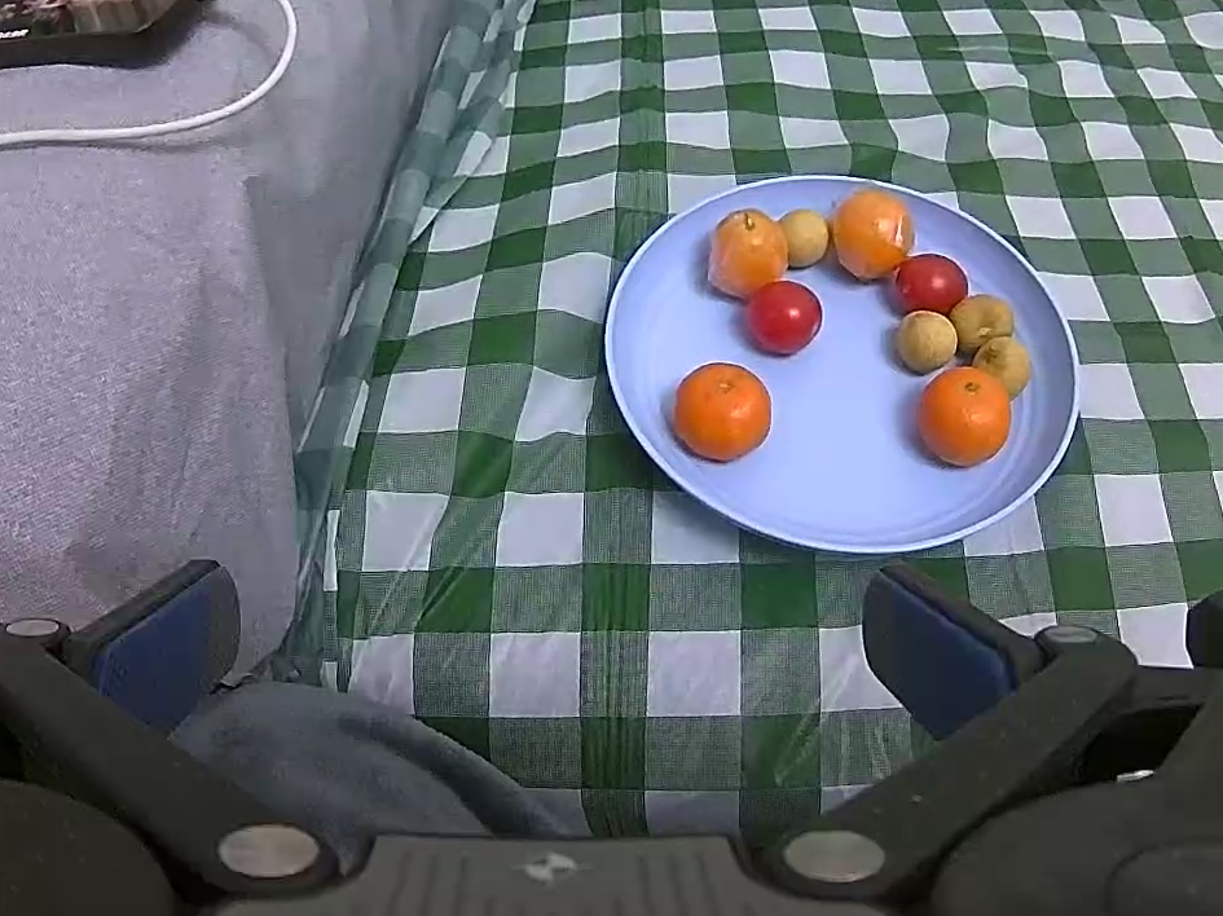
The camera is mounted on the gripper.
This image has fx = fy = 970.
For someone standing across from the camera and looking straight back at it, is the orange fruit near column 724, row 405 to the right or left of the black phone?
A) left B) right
A)

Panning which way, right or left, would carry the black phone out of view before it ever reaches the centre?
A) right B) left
A)

